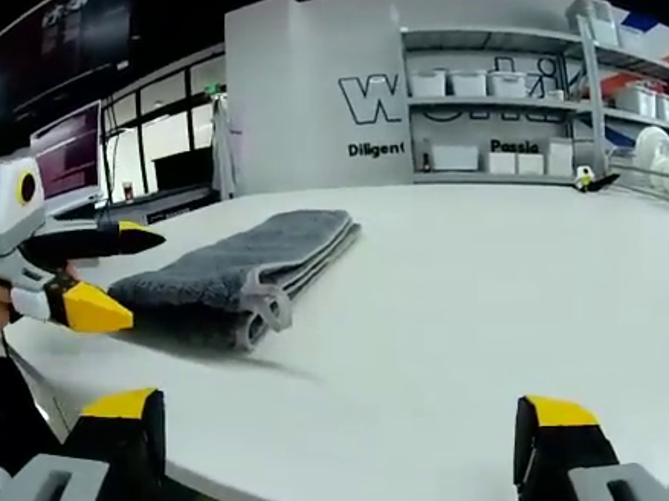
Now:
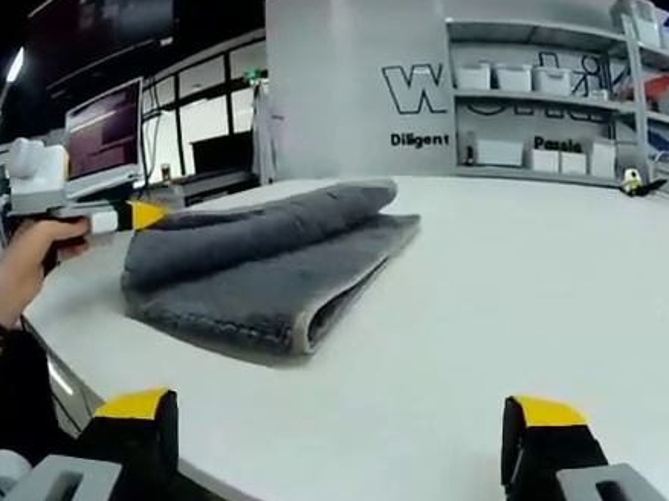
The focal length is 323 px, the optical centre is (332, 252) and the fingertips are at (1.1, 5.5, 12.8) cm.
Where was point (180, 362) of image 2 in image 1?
[154, 370]
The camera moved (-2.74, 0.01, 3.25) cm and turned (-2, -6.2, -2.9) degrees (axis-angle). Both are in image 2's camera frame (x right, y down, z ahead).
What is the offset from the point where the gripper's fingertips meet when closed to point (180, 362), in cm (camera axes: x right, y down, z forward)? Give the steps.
Same point in image 1: (154, 370)
Lens distortion: too large to triangulate
Depth by eye ≈ 19.4 cm
Right of the camera ≈ -10.4 cm
Down from the camera ≈ 7.6 cm
From the fingertips = (right, down, depth) − fingertips = (-10.4, 7.6, 19.4) − (1.1, 5.5, 12.8) = (-11.5, 2.1, 6.6) cm
Between the fingers? no
